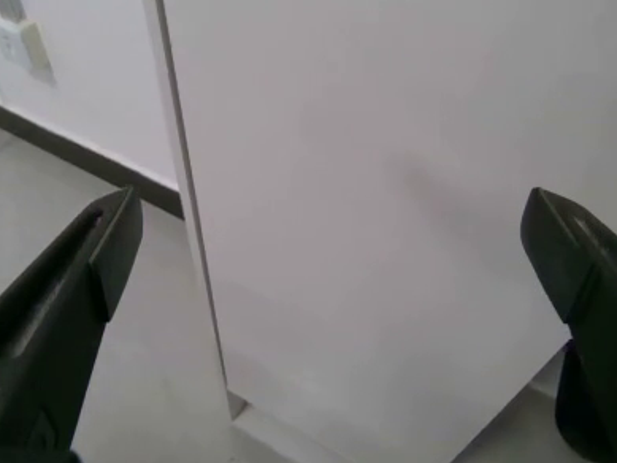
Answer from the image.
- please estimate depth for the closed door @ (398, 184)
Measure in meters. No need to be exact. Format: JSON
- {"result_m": 0.28}
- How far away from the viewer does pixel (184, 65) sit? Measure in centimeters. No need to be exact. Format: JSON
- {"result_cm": 30}
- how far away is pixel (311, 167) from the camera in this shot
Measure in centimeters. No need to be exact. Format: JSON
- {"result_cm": 31}
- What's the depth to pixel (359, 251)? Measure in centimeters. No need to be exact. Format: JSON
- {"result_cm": 34}
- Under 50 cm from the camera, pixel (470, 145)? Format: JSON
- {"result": true}
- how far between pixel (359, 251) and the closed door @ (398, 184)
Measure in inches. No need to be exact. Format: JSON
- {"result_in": 3}
